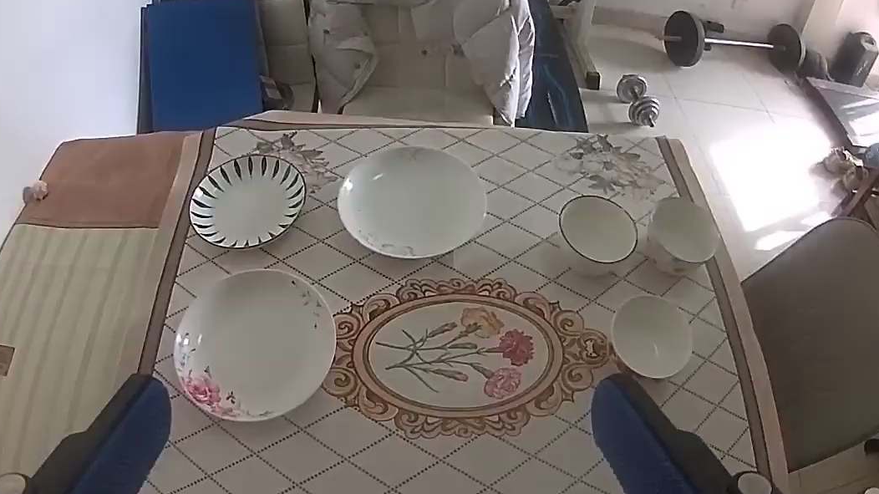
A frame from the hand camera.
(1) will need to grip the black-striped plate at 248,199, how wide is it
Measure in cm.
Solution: My estimate is 17.8 cm.
